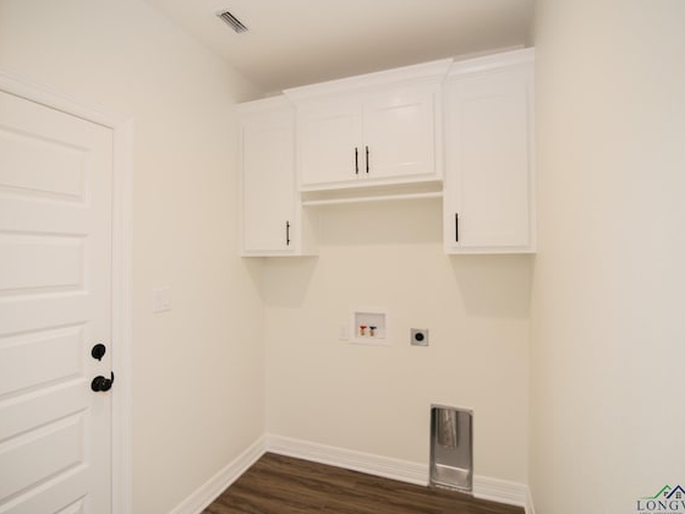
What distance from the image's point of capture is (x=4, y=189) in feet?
4.11

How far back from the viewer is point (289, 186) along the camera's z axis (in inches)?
97.0

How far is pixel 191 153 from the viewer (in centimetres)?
214

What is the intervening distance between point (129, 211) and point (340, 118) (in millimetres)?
1377

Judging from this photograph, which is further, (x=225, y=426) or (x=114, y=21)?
(x=225, y=426)

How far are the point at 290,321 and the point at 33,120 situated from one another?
200cm

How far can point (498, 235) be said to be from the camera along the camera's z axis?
200 centimetres

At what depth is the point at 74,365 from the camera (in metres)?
1.49

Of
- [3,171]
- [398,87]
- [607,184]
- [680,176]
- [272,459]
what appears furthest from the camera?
[272,459]

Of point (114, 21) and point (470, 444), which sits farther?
point (470, 444)

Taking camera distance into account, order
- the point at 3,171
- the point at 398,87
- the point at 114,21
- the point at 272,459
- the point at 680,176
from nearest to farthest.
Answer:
the point at 680,176 → the point at 3,171 → the point at 114,21 → the point at 398,87 → the point at 272,459

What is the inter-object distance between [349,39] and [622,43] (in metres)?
1.72

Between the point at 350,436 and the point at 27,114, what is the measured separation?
2.68 metres

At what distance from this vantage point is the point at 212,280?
2312mm

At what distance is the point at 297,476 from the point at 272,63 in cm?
298

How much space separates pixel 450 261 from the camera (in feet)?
7.99

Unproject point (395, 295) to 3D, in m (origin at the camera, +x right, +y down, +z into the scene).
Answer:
(0.39, 0.28, 2.57)

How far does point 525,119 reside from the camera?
1953 millimetres

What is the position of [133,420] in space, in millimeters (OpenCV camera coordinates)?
(-1066, 833, 1736)

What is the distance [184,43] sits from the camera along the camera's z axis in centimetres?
207

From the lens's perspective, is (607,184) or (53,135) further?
(53,135)

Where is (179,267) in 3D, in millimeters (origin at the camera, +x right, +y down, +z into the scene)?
(-978, 62, 2042)

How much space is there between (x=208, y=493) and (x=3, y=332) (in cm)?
164
